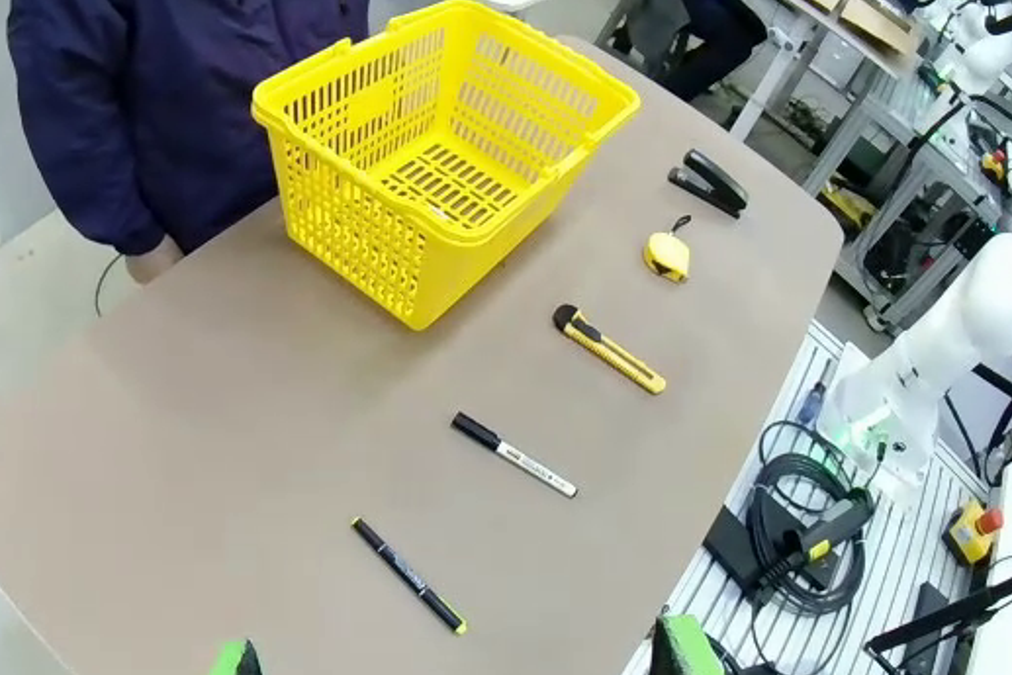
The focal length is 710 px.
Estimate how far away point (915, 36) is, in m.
1.73
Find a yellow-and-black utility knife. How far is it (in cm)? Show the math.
Position in the image: (607, 349)
Opposite edges: (557, 310), (658, 393)
Size in pixels = sqrt((658 - 557)**2 + (393 - 310)**2) = 131 px
Physical size ~ 14.3 cm
Depth = focal length * physical size / size in pixels = 710 * 14.3 / 131 = 77.5 cm
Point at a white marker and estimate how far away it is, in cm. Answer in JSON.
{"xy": [513, 454], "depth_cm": 66.9}
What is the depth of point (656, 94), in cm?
104.8
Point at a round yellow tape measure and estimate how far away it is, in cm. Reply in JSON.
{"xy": [668, 251], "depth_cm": 82.7}
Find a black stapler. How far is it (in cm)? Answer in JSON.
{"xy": [709, 180], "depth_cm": 90.2}
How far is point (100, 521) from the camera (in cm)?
57.0
